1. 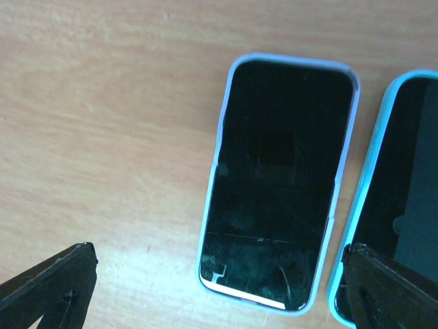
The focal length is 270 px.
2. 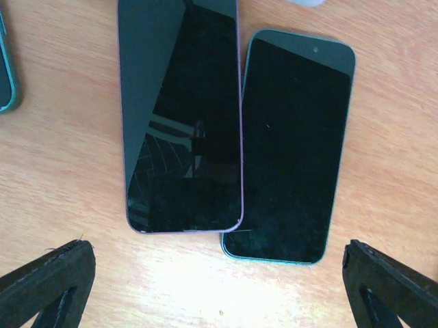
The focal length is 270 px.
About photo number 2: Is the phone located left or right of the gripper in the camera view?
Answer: right
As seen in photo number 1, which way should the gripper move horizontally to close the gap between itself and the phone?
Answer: right
